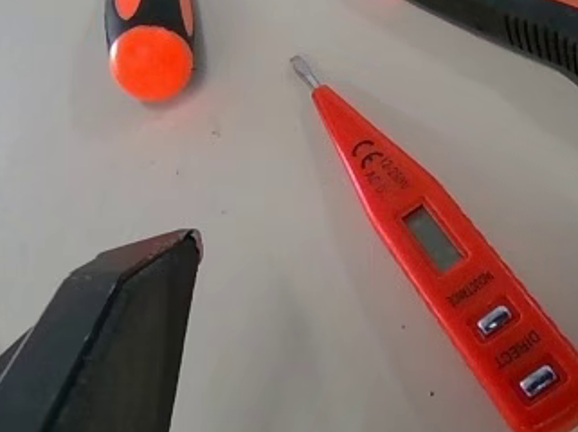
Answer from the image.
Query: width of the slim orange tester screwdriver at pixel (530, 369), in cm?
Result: 1.5 cm.
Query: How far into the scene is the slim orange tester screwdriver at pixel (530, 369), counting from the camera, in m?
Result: 0.121 m.
